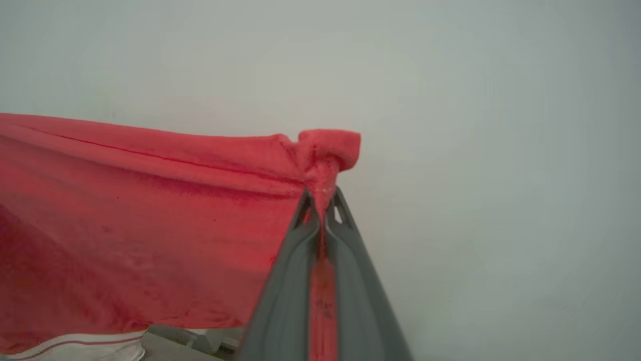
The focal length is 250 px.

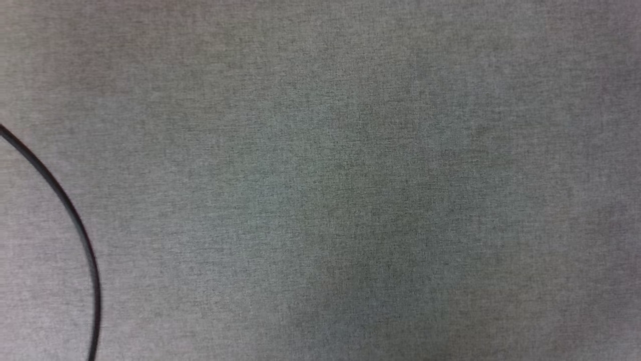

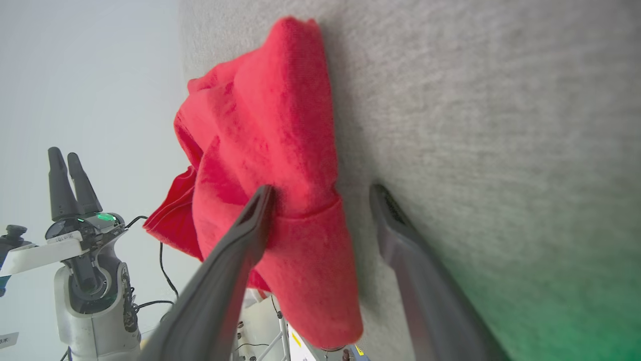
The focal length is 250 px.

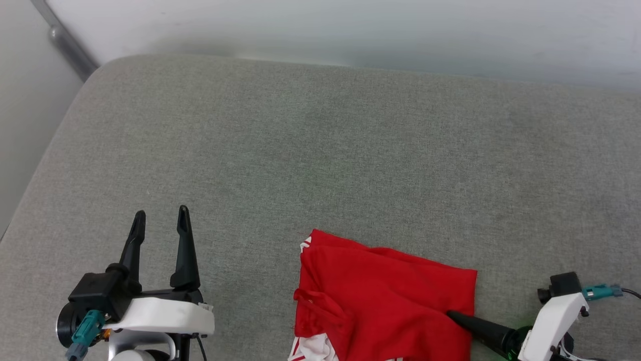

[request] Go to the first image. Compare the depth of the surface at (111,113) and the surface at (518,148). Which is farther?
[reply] the surface at (111,113)
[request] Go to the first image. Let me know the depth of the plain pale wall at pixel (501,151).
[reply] 8.2 inches
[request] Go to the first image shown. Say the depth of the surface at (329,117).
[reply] 9.0 inches
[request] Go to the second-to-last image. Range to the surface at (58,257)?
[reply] 9.0 inches
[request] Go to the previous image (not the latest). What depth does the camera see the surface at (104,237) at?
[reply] 10.5 inches
